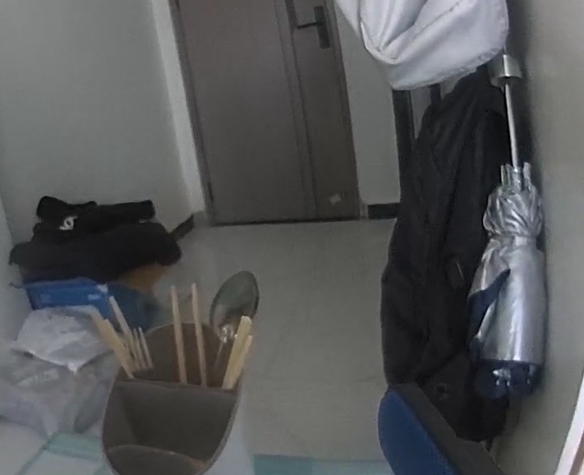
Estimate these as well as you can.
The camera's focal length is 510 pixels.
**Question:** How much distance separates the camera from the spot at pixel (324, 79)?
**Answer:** The camera is 249 cm from the spot at pixel (324, 79).

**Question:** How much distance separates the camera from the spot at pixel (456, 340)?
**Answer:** 55 cm, roughly.

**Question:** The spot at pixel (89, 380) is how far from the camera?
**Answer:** About 121 cm from the camera.

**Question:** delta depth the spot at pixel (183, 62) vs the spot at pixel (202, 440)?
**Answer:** Depth difference is 222 cm.

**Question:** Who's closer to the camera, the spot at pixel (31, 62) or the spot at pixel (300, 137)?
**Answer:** the spot at pixel (31, 62)

